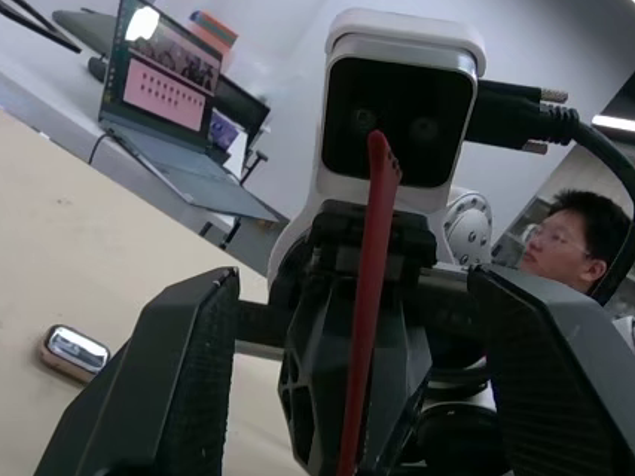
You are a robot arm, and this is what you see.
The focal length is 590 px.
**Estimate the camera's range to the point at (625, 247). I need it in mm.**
205 mm.

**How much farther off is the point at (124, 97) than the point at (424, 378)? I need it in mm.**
887 mm.

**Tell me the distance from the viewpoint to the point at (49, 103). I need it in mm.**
929 mm.

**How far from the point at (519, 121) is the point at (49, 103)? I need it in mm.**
922 mm.

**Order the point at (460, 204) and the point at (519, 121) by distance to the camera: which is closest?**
The point at (519, 121).

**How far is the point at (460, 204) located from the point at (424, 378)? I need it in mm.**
186 mm.

